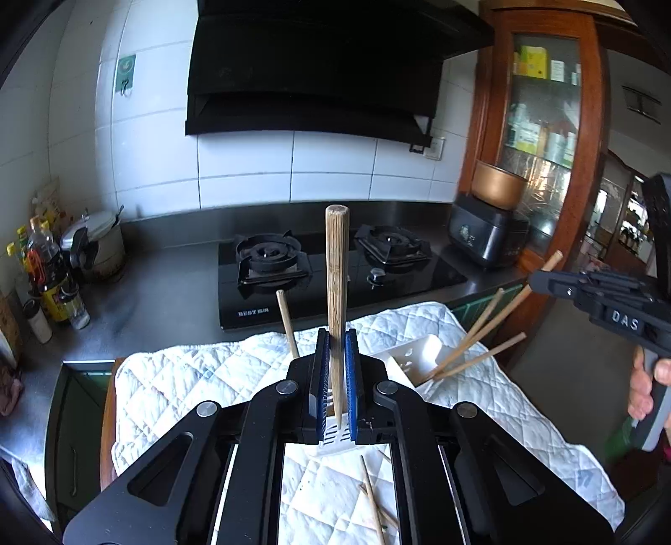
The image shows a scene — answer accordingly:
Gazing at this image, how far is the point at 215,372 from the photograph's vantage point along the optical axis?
15.27 inches

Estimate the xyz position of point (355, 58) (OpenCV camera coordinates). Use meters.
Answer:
(0.056, -0.685, 0.622)

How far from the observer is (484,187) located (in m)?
0.806

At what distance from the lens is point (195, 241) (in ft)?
2.665

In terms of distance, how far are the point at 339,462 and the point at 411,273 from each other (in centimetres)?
60.5

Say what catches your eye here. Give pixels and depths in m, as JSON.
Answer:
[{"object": "quilted cloth", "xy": [189, 369], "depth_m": 0.377}, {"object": "white holder", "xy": [413, 356], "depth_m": 0.337}]

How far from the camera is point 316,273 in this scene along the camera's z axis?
732 millimetres

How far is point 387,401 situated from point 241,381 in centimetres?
38.6

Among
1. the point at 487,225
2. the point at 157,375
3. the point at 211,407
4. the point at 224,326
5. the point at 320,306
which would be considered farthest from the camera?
the point at 487,225

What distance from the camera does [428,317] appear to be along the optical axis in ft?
1.888

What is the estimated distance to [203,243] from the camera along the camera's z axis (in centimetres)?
81.6

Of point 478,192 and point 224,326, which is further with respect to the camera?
point 478,192

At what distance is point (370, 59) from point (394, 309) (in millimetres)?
790

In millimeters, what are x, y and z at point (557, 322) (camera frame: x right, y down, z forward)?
(1205, 280, 1019)

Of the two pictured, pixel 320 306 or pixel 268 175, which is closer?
pixel 320 306

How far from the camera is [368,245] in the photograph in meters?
0.886

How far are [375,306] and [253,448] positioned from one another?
59.8cm

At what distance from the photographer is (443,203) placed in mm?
1174
